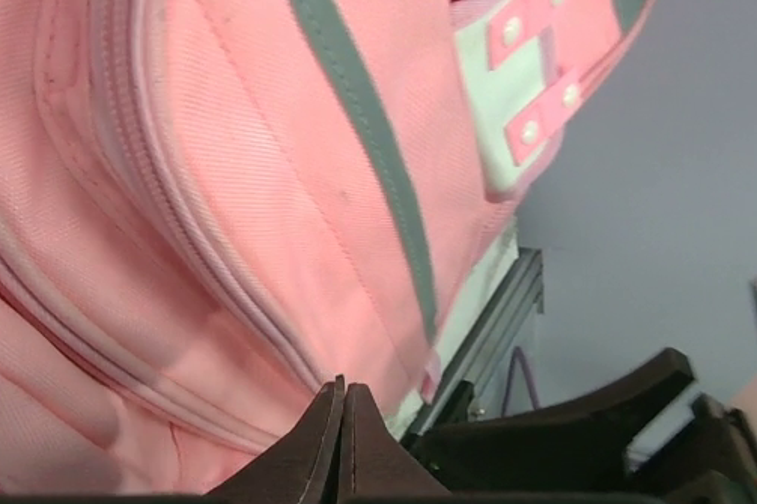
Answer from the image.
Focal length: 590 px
| the strap near column 313, row 5 depth along approach from the jaw tips | 6.8cm |
| the bag near column 199, row 185 fingertip range | 6.1cm |
